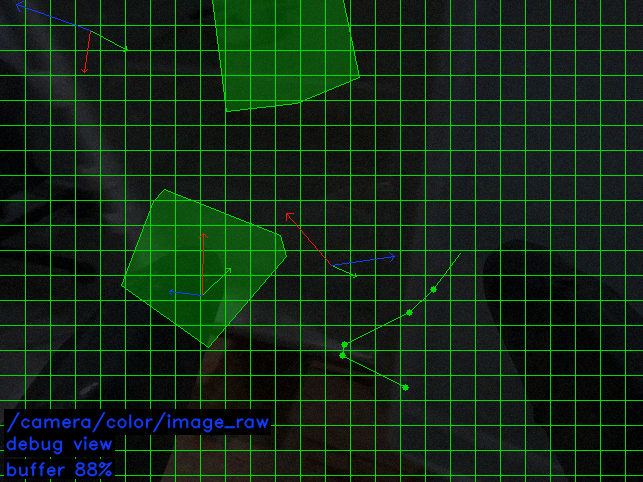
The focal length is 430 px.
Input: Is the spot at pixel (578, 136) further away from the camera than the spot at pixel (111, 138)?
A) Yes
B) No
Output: B
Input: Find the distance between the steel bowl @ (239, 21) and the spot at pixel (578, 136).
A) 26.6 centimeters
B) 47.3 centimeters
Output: B
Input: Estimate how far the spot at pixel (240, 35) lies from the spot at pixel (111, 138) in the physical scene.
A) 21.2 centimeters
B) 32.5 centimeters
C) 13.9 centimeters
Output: A
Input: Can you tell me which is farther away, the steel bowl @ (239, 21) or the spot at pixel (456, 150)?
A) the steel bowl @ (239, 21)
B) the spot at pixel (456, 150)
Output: A
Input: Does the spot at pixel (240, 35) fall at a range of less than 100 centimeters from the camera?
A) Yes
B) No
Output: A
